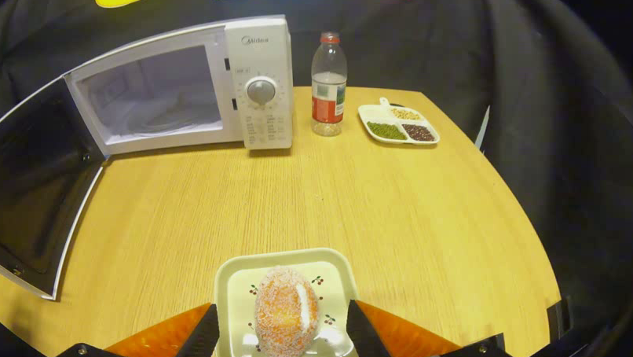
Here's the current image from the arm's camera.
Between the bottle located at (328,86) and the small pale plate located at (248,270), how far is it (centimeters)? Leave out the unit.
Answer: 34.3
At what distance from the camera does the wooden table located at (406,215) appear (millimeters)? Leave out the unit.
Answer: 332
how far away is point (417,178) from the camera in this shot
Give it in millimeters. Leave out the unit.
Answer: 392
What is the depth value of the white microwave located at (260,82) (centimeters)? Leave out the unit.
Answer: 32.1
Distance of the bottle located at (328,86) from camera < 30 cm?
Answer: no
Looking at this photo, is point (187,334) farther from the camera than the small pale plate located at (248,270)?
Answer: no
